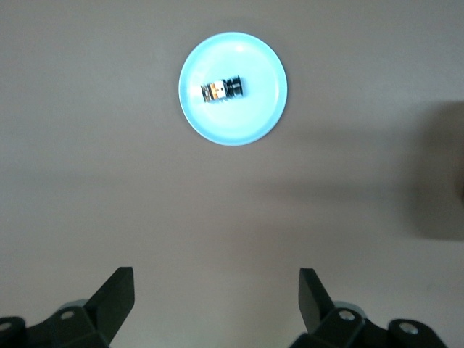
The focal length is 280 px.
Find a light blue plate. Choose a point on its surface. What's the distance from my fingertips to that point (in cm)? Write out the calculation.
Where the fingertips would meet: pixel (216, 283), depth ≈ 16.4 cm
Light blue plate: pixel (237, 121), depth ≈ 50.2 cm
Forward = object depth − fingertip depth = 50.2 − 16.4 = 33.8 cm
Right of the fingertips ≈ 1.6 cm
Down from the fingertips ≈ -16.1 cm
Straight-line distance = √(forward² + right² + down²) = √(33.8² + 1.6² + (-16.1)²) = 37.5 cm
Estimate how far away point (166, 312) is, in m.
0.615
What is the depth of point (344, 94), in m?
0.484
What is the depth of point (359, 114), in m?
0.490
